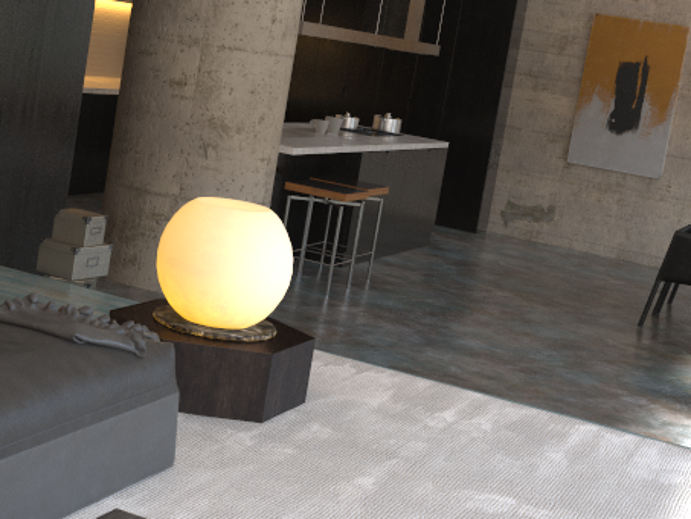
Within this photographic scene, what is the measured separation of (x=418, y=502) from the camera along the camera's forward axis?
12.7 ft

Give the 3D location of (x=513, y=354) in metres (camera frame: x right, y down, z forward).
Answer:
(1.01, 0.57, 8.32)

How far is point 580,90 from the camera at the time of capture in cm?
1360

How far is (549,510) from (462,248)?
8588 mm

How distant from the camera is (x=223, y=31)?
8.09m

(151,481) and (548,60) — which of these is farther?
(548,60)

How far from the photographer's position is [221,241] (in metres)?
4.36

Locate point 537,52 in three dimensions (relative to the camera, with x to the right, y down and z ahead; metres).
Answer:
(1.94, -2.10, 13.75)

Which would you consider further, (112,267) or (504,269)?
(504,269)

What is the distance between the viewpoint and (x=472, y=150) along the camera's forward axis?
13.7 metres

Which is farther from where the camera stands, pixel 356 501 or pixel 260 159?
pixel 260 159

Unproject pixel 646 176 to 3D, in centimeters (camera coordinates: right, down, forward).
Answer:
(293, -82, 1345)

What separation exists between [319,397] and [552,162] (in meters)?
9.37

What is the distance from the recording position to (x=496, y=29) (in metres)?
13.5

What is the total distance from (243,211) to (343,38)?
5.73 metres

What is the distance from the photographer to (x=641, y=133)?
13425 millimetres

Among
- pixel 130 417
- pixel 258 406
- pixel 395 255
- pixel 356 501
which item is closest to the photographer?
pixel 130 417

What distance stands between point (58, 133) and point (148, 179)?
5.66 ft

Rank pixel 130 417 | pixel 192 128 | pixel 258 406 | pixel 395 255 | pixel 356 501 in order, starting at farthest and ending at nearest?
pixel 395 255
pixel 192 128
pixel 258 406
pixel 356 501
pixel 130 417

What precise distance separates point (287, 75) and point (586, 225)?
235 inches

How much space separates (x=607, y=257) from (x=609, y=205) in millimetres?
515

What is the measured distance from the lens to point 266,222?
4452 mm

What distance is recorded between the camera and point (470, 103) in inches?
537
